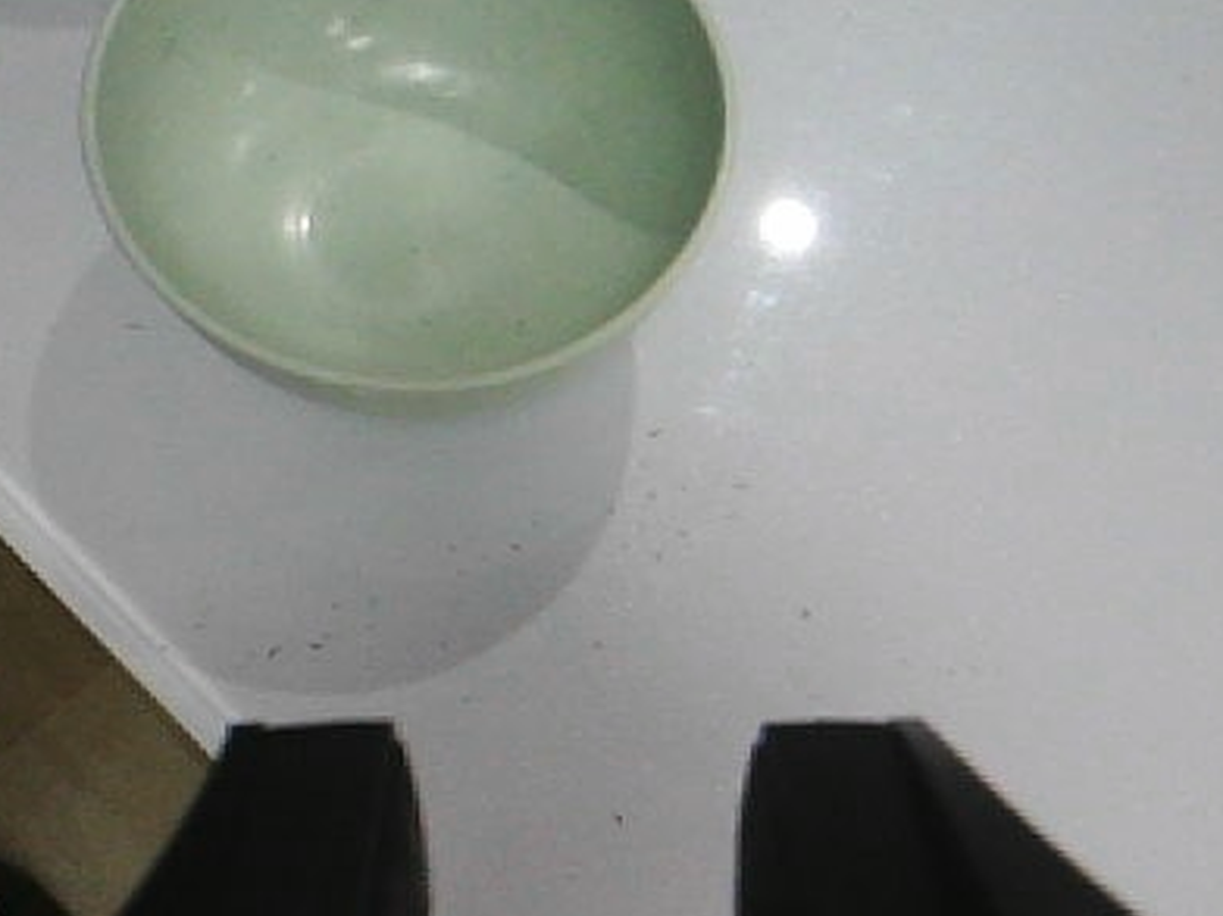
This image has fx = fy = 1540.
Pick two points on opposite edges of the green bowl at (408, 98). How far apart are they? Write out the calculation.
Actual size ≈ 12.7 cm
Edges: (86, 123), (724, 123)
Size in pixels = 724 - 86 = 638 px
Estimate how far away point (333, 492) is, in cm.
34.6
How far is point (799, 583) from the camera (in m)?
0.34
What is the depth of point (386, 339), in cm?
35.2
